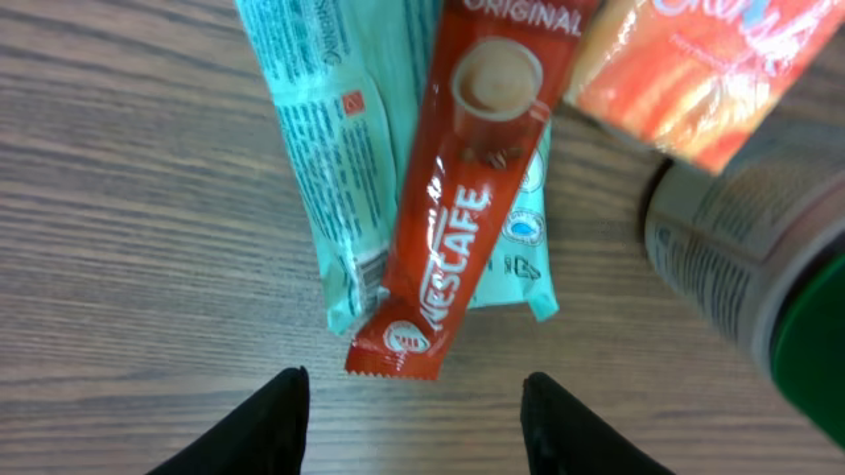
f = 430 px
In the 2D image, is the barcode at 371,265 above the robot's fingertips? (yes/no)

Yes.

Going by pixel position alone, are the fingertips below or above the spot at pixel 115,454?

Above.

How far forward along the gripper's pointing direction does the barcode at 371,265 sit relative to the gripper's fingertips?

About 4.4 centimetres.

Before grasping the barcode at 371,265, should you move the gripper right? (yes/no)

no

